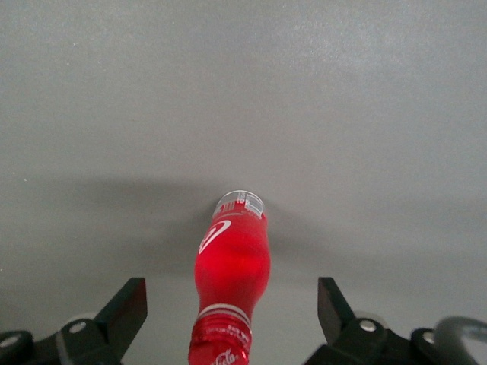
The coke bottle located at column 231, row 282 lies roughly 12 mm from the fingertips.
